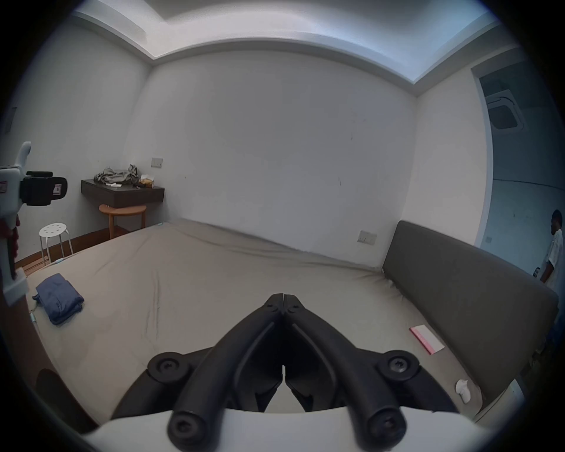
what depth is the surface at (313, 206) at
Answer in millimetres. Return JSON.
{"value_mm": 1355}
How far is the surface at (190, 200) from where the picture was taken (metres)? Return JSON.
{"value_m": 1.42}
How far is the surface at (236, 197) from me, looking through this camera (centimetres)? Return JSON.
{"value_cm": 138}
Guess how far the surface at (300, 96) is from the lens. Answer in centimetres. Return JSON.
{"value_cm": 116}
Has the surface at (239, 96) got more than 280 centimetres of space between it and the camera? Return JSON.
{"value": false}
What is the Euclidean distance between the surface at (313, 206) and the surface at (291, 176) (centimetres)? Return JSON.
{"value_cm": 31}
